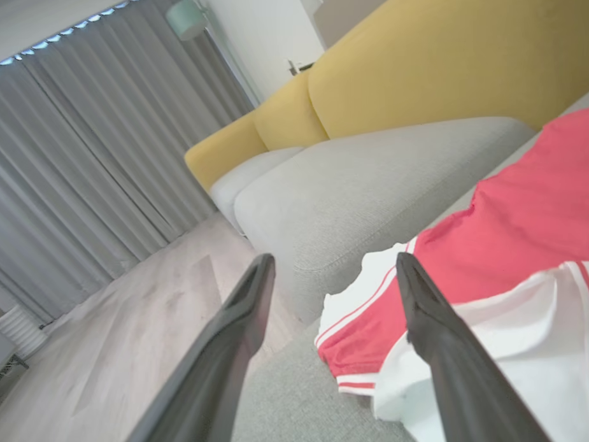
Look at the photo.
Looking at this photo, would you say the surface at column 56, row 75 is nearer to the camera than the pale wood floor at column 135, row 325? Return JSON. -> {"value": false}
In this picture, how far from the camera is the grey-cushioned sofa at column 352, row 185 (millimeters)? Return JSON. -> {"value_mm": 631}
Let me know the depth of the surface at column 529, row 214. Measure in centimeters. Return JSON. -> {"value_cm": 24.7}
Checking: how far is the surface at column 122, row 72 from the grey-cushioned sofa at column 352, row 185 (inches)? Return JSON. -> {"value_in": 130.5}
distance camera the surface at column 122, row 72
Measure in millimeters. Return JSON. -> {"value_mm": 3142}
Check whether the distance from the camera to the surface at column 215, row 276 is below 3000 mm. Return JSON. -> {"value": true}
